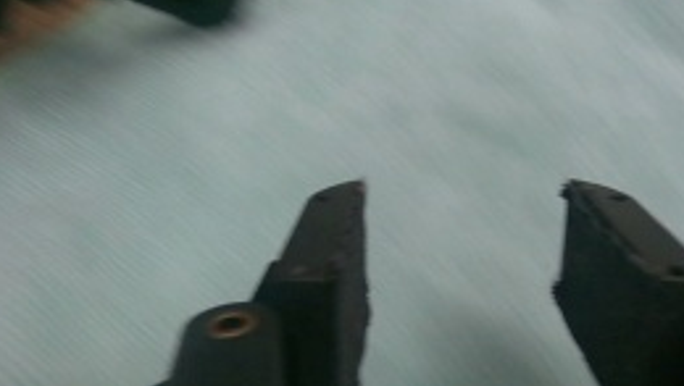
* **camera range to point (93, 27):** 22.9 cm
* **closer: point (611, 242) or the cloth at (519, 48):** point (611, 242)
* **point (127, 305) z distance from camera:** 16.2 cm
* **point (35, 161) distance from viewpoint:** 19.5 cm
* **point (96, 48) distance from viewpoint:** 22.2 cm
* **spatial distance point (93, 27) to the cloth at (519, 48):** 16.0 cm
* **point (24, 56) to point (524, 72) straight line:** 18.1 cm
